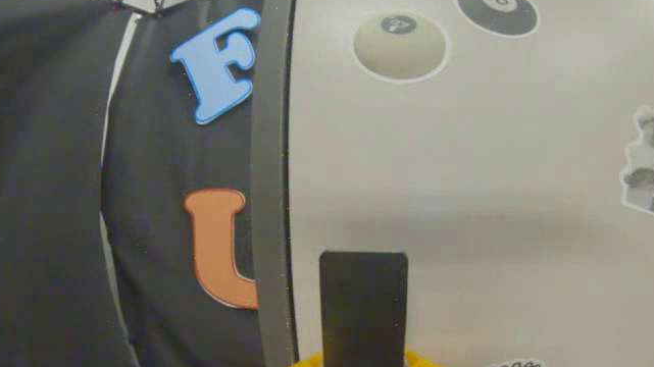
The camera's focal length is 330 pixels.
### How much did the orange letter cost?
Can't tell from the photo.

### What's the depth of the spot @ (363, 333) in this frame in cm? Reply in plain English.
Looks like 11.3 centimeters.

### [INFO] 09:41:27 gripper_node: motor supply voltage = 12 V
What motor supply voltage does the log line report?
12 V

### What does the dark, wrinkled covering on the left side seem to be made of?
It seems to be made of fabric or a similar flexible sheet.

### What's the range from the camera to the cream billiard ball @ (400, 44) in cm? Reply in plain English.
It's about 16.1 centimeters away.

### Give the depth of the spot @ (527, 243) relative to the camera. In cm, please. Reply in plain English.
It's 13.8 centimeters away.

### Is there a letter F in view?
Yes, there is.

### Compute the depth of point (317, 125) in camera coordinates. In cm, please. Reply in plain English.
16.8 centimeters or so.

